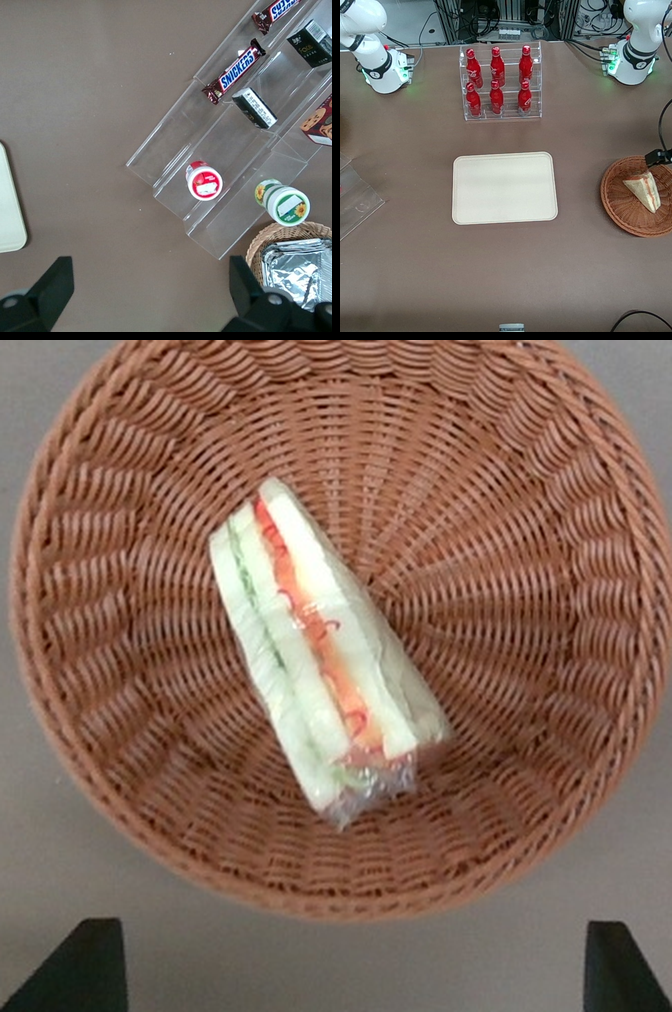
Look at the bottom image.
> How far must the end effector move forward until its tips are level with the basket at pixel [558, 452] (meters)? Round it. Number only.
0.20
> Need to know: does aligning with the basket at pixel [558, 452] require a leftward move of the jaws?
No.
